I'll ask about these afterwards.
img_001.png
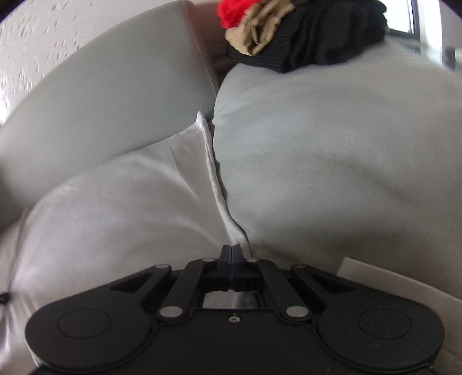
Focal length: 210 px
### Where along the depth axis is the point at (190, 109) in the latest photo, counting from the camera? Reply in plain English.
I'd say 11.8 inches.

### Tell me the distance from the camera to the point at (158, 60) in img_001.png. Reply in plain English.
Somewhere near 10.5 inches.

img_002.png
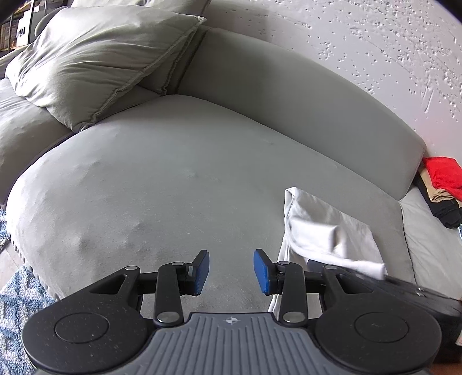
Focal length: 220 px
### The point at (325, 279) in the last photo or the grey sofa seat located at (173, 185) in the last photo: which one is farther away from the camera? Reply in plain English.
The grey sofa seat located at (173, 185) in the last photo is the farther one.

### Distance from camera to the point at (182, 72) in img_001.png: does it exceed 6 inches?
yes

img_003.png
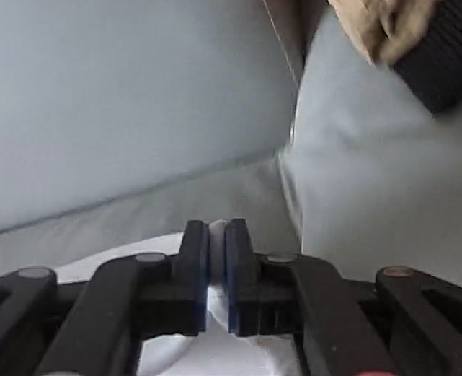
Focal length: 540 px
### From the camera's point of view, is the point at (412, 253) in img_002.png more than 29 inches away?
no

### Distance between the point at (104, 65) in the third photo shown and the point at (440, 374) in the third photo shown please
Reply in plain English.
About 11.7 inches.

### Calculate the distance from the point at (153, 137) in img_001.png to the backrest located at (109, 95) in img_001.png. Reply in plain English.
About 4.4 inches.

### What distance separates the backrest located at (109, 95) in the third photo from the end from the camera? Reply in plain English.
About 10.9 inches from the camera.

